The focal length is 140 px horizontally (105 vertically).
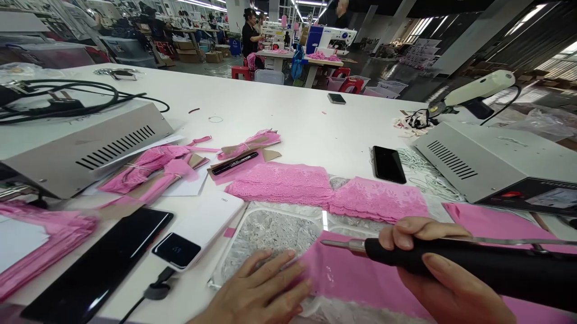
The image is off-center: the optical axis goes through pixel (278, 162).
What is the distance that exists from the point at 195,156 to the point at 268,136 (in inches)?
8.17

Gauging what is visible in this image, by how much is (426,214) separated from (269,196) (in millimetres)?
328

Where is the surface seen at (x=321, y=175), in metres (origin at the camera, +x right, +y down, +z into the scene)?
(0.100, 0.041, 0.326)

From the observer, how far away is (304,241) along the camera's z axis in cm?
24.1

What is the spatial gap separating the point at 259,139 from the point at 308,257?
0.352m

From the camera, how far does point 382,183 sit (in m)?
0.329

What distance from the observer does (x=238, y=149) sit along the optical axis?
0.371 metres

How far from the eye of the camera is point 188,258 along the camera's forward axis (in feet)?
0.650

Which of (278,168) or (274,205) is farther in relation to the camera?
(278,168)

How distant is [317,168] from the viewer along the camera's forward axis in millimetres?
346

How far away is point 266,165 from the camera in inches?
13.37

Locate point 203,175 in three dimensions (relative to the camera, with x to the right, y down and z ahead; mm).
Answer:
(-175, 40, 331)

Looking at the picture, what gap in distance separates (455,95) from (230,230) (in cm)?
108.4

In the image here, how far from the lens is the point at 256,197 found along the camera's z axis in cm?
28.5

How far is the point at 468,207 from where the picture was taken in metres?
0.305

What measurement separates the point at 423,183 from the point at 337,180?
0.851ft

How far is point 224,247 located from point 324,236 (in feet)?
0.559

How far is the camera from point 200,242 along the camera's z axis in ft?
0.693

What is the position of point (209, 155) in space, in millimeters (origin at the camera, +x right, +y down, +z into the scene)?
(-187, -25, 385)
